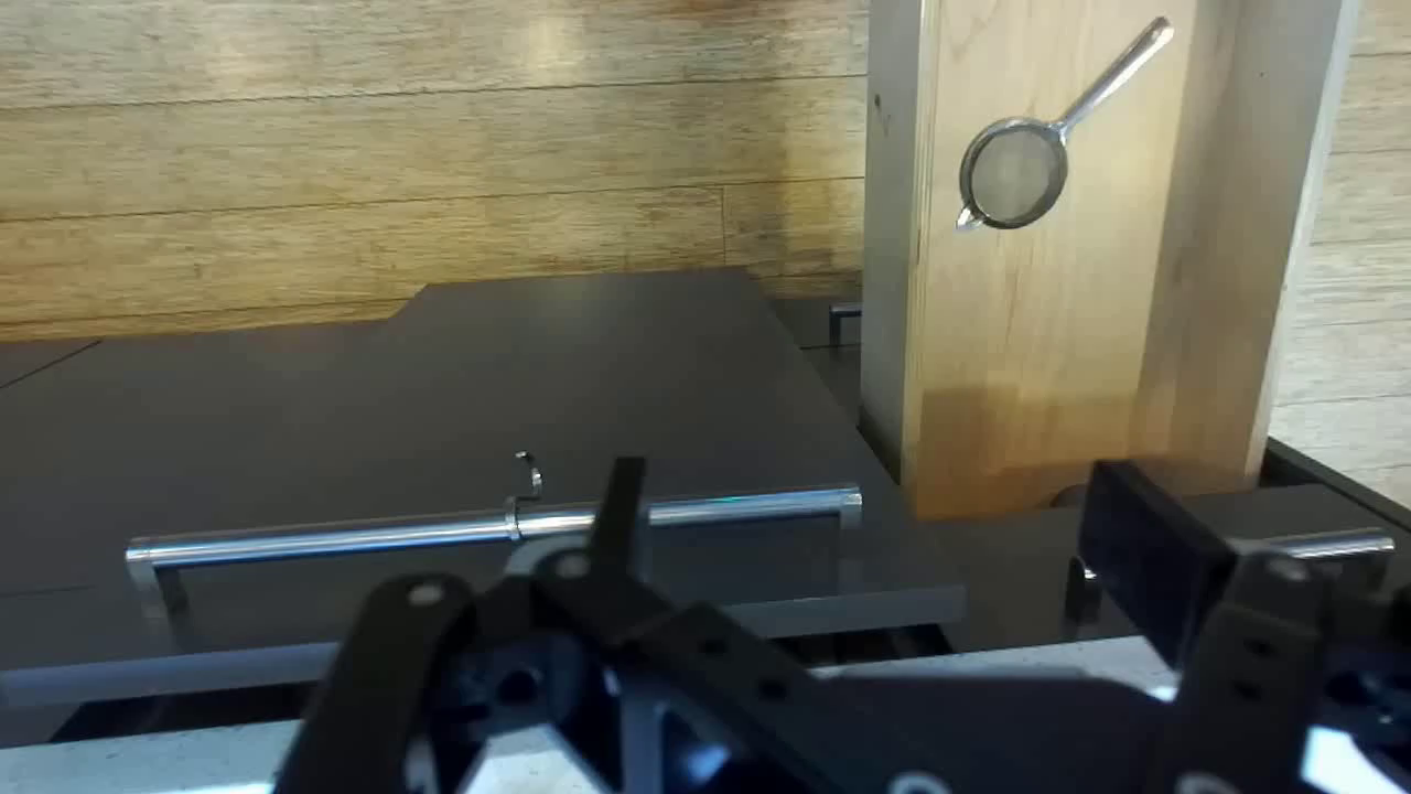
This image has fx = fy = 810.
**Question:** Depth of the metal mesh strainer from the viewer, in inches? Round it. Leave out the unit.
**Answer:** 22

